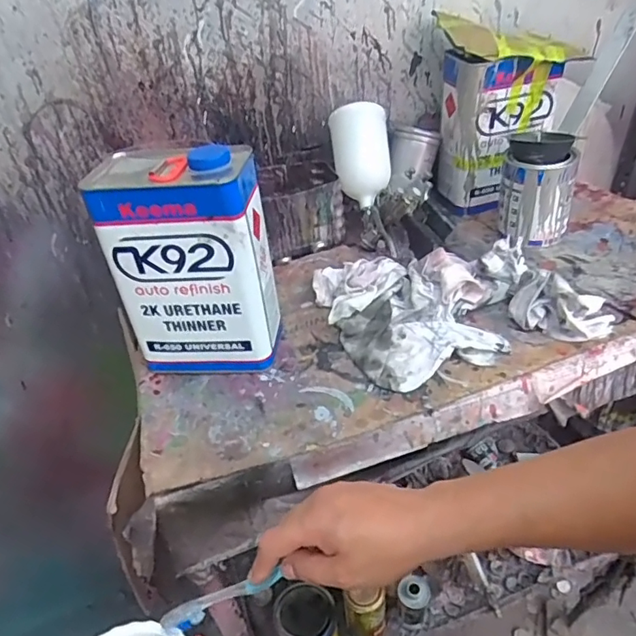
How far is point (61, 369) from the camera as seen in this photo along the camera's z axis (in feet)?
3.19

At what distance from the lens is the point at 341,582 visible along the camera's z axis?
386mm

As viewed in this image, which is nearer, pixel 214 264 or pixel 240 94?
pixel 214 264

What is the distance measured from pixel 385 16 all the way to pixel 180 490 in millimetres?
730

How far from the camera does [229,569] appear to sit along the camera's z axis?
59.8cm

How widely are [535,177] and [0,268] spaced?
0.83m

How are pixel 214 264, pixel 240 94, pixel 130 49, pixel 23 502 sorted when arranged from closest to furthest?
pixel 214 264 → pixel 130 49 → pixel 240 94 → pixel 23 502

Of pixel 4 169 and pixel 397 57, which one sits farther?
pixel 397 57

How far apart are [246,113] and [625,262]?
60.2 cm

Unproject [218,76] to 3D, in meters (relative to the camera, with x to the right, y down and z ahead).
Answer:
(-0.146, -0.356, 0.764)

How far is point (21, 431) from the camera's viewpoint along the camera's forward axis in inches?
40.66

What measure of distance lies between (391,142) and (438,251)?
0.798 feet

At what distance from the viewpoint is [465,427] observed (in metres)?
0.57

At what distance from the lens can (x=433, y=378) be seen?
1.948 ft

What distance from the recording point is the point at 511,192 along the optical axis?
0.77 meters

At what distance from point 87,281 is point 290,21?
0.53 metres

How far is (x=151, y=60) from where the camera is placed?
2.383 ft

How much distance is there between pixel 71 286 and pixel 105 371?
0.643ft

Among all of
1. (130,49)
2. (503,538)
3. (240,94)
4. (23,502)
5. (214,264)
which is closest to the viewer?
(503,538)

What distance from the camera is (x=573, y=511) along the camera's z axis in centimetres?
36.9

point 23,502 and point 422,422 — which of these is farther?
point 23,502

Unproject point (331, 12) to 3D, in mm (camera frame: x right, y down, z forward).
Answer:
(20, -452, 769)

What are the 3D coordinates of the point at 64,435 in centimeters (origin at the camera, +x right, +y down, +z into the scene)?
(-52.3, 24.2, 107.2)
